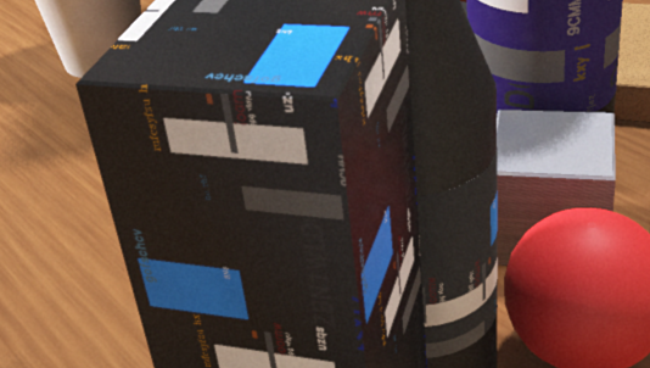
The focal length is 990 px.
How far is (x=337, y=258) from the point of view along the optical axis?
0.820ft

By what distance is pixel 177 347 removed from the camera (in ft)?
0.95

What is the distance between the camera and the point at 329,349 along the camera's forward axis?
27.0 centimetres

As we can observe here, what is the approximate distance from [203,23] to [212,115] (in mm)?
37

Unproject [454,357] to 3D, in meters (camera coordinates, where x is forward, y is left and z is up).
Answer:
(0.374, -0.049, -0.065)

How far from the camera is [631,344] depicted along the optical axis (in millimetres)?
375

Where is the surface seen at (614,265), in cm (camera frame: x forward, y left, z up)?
(37.2, -10.8, -3.0)

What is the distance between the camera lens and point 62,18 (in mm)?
637

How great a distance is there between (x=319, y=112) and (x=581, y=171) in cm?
23.7

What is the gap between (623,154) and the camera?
53.5 cm

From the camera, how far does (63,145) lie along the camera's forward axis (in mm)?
600

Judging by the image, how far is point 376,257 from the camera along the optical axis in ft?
0.89

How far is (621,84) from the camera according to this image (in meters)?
0.55

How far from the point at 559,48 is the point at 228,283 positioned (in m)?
0.26

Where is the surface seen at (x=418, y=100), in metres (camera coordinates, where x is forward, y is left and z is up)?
(0.312, -0.029, 0.026)
